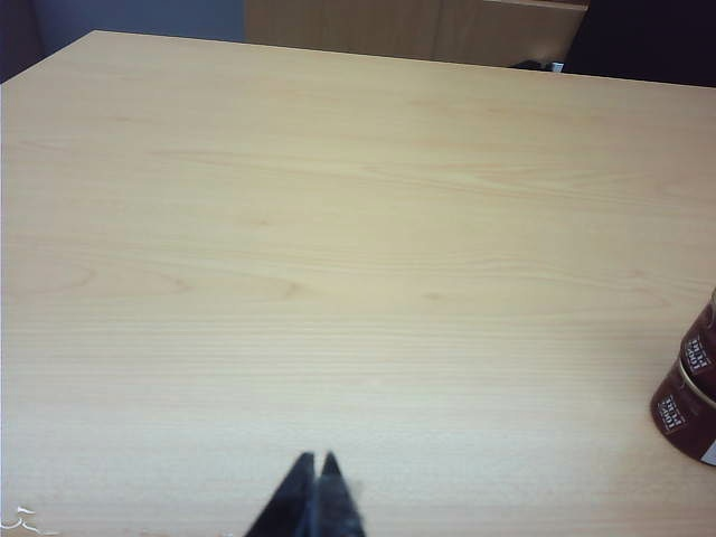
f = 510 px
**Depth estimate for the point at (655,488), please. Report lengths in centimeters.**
Roughly 24.3 centimeters from the viewpoint.

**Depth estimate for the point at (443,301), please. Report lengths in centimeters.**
Roughly 34.2 centimeters from the viewpoint.

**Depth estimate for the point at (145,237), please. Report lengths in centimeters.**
Roughly 36.8 centimeters from the viewpoint.

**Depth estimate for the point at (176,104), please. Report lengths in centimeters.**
Roughly 58.2 centimeters from the viewpoint.

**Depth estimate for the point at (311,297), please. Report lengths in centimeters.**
Roughly 33.3 centimeters from the viewpoint.

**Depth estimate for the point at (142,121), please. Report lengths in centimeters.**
Roughly 53.6 centimeters from the viewpoint.

